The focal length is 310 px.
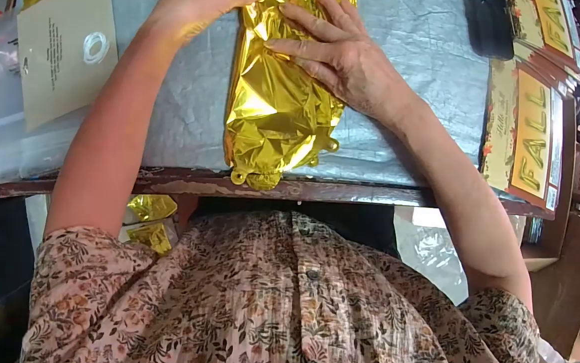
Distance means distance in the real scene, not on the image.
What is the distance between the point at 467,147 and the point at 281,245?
26.8 centimetres

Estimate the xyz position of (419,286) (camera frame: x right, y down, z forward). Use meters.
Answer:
(0.151, 0.111, 0.314)

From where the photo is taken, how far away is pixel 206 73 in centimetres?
32.9

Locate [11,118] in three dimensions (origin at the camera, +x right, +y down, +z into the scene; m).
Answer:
(-0.391, -0.112, 0.303)

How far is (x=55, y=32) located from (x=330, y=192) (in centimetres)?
42.2

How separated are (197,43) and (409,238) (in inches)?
41.80

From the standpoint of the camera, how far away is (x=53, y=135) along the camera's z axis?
32.1 cm

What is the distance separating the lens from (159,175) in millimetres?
337

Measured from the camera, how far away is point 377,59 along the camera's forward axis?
11.46 inches

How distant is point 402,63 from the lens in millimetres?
338

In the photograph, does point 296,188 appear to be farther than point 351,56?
Yes

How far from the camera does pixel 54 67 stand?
0.301 metres

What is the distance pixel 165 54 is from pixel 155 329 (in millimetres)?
241

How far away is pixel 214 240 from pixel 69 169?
0.192m

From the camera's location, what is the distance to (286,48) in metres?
0.314

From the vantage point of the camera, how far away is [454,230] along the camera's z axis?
29.3 cm

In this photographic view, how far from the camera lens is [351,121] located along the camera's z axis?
34.3 cm

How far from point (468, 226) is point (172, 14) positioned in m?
0.344

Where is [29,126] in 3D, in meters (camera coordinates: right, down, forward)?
(-0.354, -0.094, 0.312)
